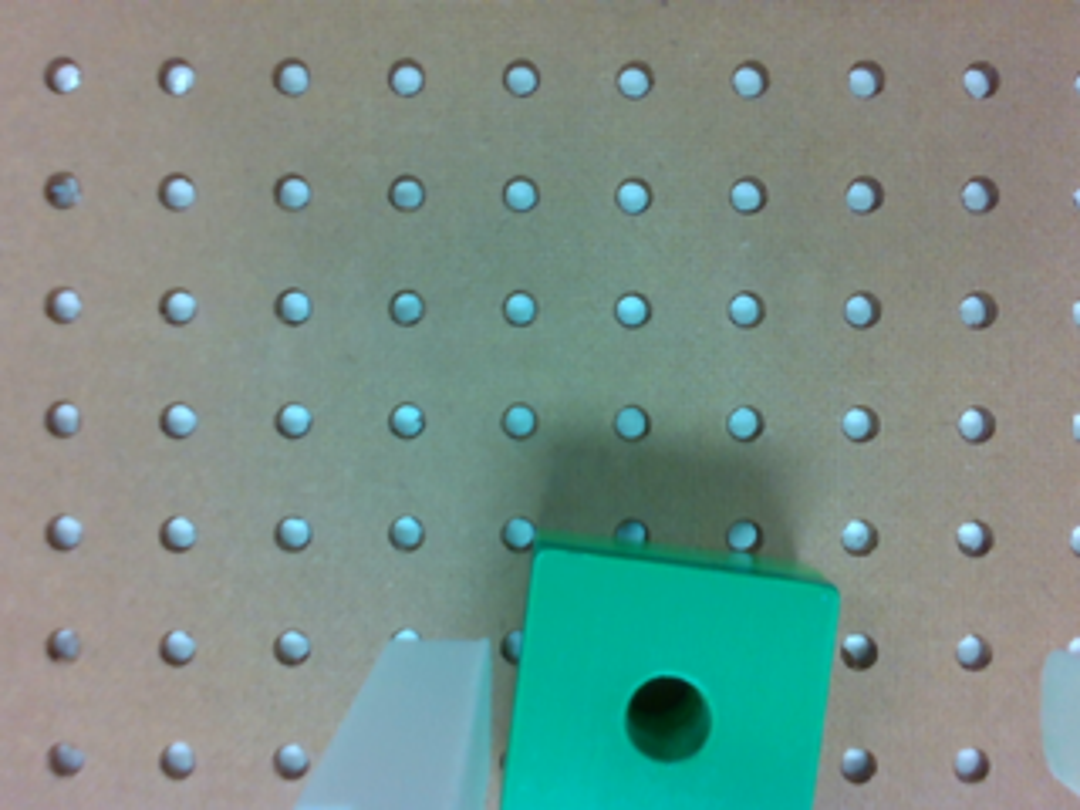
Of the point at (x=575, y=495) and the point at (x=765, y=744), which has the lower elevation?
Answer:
the point at (x=575, y=495)
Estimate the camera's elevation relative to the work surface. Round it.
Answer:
0.23 metres
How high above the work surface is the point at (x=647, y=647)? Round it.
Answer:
0.03 metres
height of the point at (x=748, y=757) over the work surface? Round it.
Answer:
0.03 metres
